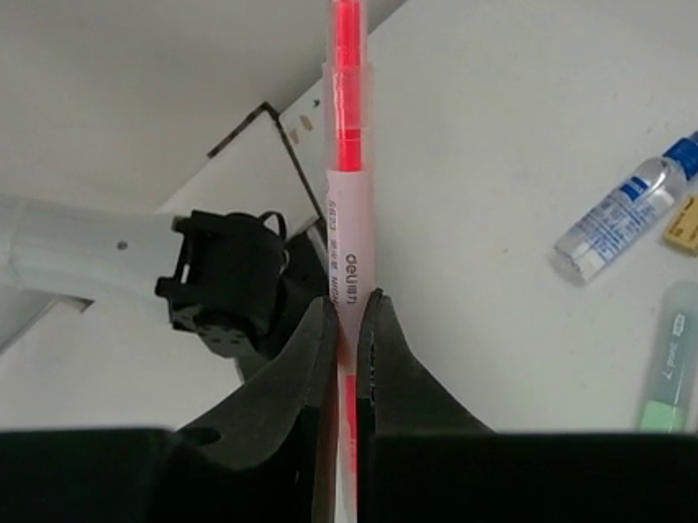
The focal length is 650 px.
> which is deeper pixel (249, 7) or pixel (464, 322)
Of pixel (249, 7) and pixel (464, 322), the one sitting further away is pixel (249, 7).
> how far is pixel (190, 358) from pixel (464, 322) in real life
The 3D distance between pixel (464, 322) and pixel (190, 358) comes to 29.0cm.
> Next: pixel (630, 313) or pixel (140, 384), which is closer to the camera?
Comparing how far pixel (630, 313) and pixel (140, 384) are from the camera, the nearer is pixel (630, 313).
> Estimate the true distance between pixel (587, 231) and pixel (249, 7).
Measured in 3D, the distance from pixel (587, 231) to pixel (249, 7) is 42.3cm.
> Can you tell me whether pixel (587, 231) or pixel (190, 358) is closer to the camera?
Comparing pixel (587, 231) and pixel (190, 358), the smaller distance from the camera belongs to pixel (587, 231).
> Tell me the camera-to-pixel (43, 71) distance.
The distance from the camera to pixel (43, 71) is 62.0cm.
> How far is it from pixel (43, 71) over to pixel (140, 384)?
The segment joining pixel (43, 71) and pixel (140, 384) has a length of 31.7cm.
